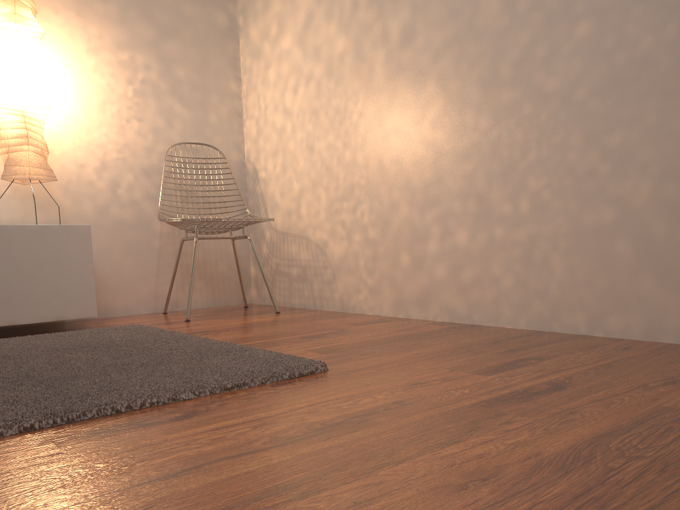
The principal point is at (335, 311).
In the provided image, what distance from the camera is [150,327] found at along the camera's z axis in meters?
2.31

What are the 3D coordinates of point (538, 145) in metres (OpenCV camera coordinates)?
(0.68, -0.56, 1.97)

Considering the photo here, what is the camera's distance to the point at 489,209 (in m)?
2.14

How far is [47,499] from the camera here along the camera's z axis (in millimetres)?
745

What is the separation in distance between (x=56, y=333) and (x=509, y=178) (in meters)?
1.78

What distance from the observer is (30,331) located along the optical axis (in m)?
2.49

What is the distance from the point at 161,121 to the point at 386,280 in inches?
59.6

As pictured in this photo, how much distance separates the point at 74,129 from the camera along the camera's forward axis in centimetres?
281

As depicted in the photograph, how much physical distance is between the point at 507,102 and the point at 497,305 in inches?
28.2

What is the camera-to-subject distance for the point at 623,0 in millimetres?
1714

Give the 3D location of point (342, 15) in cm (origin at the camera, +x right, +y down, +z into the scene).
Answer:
(3, -134, 265)

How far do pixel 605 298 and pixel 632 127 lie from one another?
1.68 ft

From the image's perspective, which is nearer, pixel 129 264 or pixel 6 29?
pixel 6 29

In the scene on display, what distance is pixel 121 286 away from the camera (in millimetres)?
3002

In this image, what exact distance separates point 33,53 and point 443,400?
234 centimetres

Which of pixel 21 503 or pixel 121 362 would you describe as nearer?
pixel 21 503

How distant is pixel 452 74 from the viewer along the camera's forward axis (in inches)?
87.1

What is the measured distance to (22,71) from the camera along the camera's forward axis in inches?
94.0

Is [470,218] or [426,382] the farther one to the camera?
[470,218]

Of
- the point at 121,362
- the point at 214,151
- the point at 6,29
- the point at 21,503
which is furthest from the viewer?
the point at 214,151

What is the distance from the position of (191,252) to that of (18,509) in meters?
2.61

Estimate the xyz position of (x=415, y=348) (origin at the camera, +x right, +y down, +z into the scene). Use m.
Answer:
(0.24, 0.11, 1.76)

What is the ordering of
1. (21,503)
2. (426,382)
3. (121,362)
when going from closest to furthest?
(21,503)
(426,382)
(121,362)
